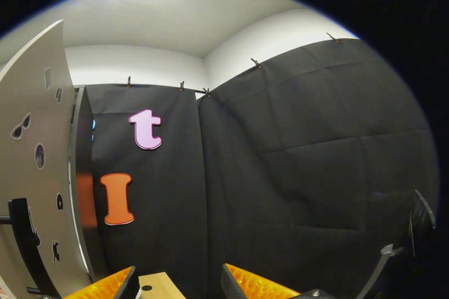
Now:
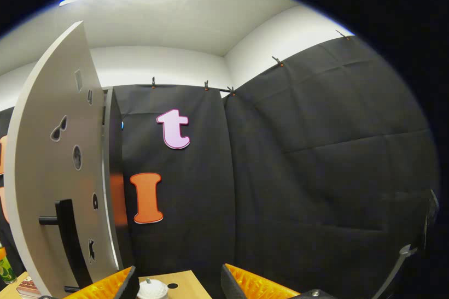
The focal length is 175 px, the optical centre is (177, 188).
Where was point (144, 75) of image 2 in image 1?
[120, 74]
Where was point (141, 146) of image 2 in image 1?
[112, 146]
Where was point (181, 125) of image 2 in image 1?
[154, 126]
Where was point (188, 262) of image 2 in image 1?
[161, 264]
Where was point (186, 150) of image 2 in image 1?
[157, 150]
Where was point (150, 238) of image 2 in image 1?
[121, 240]
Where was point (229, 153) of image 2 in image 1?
[201, 154]
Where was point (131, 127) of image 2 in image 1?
[103, 127]
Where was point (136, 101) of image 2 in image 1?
[110, 100]
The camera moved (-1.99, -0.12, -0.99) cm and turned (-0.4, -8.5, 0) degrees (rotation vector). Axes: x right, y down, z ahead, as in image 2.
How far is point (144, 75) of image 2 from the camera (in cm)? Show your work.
Same point in image 1: (120, 74)
Lens distortion: too large to triangulate
Depth ≈ 152.1 cm
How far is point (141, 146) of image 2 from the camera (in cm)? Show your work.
Same point in image 1: (112, 146)
Lens distortion: too large to triangulate
Depth ≈ 103.3 cm
